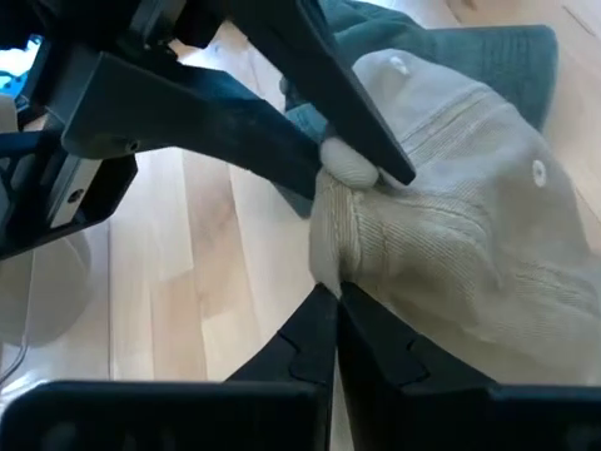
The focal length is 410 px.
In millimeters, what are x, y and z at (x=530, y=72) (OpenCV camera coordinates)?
(146, -98, 257)

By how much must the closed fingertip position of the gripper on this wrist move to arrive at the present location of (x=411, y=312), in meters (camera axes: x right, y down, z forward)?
(0.024, 0.006, 0.014)

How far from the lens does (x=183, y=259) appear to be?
13.89 inches

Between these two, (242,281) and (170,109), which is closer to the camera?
(170,109)

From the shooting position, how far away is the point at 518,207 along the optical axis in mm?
132

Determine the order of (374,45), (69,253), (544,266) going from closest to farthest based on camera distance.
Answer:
(544,266)
(374,45)
(69,253)

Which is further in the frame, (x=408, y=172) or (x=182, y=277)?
(x=182, y=277)

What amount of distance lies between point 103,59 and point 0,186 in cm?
5.5

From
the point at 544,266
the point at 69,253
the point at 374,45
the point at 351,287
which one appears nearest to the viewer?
the point at 351,287

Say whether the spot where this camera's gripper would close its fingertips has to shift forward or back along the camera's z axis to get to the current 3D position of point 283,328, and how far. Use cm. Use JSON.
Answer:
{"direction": "back", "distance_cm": 3.4}

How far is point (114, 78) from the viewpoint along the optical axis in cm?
9.9

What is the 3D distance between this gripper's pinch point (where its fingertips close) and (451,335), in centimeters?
4.4

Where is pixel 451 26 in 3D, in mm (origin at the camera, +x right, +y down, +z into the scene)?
(130, -170, 348)

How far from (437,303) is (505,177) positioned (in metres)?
0.046

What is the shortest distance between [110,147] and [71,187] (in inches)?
1.30

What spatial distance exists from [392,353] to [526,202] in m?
0.095

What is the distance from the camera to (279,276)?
0.311 metres

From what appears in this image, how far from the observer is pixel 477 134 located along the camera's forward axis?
0.430 feet

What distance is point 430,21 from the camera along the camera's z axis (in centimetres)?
35.9

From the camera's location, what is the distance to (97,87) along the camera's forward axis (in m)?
0.099

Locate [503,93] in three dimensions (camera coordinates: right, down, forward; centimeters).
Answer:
(13.0, -8.4, 25.8)

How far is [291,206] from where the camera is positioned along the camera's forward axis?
0.324m

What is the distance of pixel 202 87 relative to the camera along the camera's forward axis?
4.39 inches

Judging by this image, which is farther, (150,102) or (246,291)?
(246,291)

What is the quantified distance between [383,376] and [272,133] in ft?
0.233

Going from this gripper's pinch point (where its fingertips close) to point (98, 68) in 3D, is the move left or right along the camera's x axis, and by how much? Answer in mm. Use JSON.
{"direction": "left", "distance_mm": 58}
